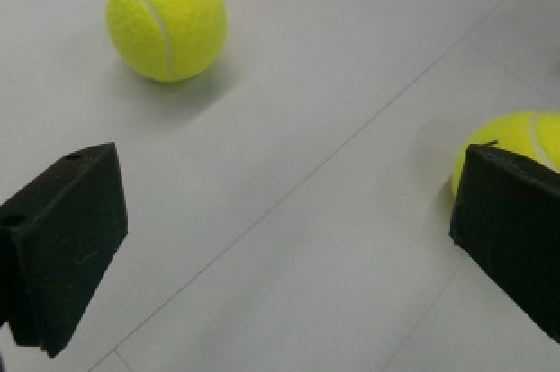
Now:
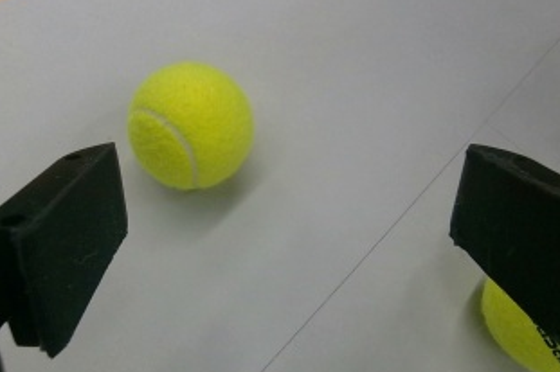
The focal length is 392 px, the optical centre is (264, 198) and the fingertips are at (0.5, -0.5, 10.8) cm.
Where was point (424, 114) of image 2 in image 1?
[399, 30]
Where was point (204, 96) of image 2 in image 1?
out of view
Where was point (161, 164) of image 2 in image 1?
[134, 41]
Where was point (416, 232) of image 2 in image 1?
[390, 130]
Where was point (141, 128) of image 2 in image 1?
[116, 5]
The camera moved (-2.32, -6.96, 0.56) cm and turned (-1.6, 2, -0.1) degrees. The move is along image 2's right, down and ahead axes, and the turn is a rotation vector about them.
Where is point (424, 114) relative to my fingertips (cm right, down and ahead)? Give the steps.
Same point in image 1: (399, 30)
Lens distortion: small
With the camera's turn undone = (399, 30) rotated by (1.6, -2, 0.1) degrees = (386, 19)
Shift in y = 19 − 114 = -95 px
Pixels from centre = 19 − 198 = -179 px
Depth = (focal length × move down − pixels from centre × move ahead) / shift = (392 × (-6.96) − (-179) × 0.56) / (-95) = (-2728.32 − (-100.24)) / (-95) = -2628.08 / (-95) = 27.7 cm
Right of the camera = (x − centre x) × depth / focal length = (424 − 264) × 27.7 / 392 = 11.3 cm
Down from the camera = (y − centre y) × depth / focal length = (114 − 198) × 27.7 / 392 = -5.9 cm
From the fingertips = (right, down, depth) − fingertips = (11.3, -5.9, 27.7) − (0.5, -0.5, 10.8) = (10.8, -5.4, 16.9) cm
Would the fingertips close on that exact spot? no
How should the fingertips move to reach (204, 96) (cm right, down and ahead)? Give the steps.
Same point in image 1: out of view, so can't triangulate
Depth by eye ≈ 18.2 cm
Right of the camera = (x − centre x) × depth / focal length = (204 − 264) × 18.2 / 392 = -2.8 cm
Down from the camera = (y − centre y) × depth / focal length = (96 − 198) × 18.2 / 392 = -4.7 cm
From the fingertips = (right, down, depth) − fingertips = (-2.8, -4.7, 18.2) − (0.5, -0.5, 10.8) = (-3.3, -4.2, 7.4) cm
Would the fingertips close on that exact spot? no
